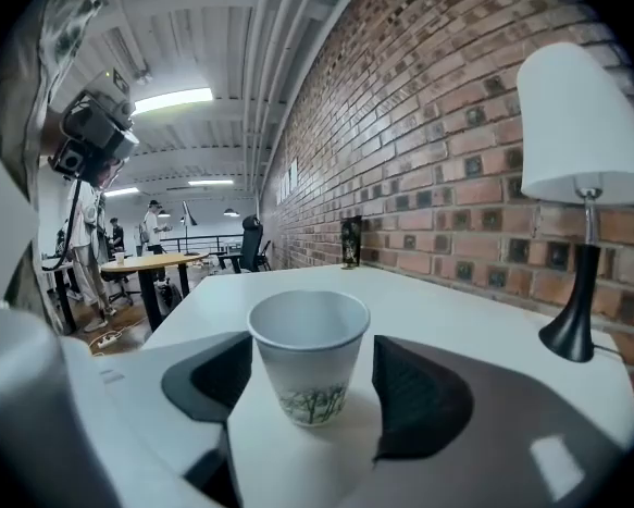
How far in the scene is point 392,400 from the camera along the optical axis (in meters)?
0.061

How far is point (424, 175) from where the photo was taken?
0.394 meters

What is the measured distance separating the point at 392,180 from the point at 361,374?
22.21 inches

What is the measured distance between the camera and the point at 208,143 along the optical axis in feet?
9.384

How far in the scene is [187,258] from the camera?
1.100 meters

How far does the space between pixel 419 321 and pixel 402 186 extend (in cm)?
41.6

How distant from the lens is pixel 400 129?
433 millimetres

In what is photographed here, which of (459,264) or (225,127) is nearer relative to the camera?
(459,264)

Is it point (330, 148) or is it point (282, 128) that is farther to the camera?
point (282, 128)

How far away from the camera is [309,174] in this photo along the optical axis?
47.62 inches

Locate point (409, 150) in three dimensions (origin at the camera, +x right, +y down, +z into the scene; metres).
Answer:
(0.286, -0.319, 0.422)

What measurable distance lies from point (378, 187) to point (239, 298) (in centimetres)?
57.9

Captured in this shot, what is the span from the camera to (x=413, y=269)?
46.1 cm

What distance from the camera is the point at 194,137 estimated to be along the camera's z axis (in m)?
2.541

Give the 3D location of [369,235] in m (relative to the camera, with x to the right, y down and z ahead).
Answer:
(0.210, -0.075, 0.645)

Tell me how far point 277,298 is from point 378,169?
62.4 cm

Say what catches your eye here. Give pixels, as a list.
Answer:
- cup (308, 352)

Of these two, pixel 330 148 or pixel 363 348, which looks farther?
pixel 330 148
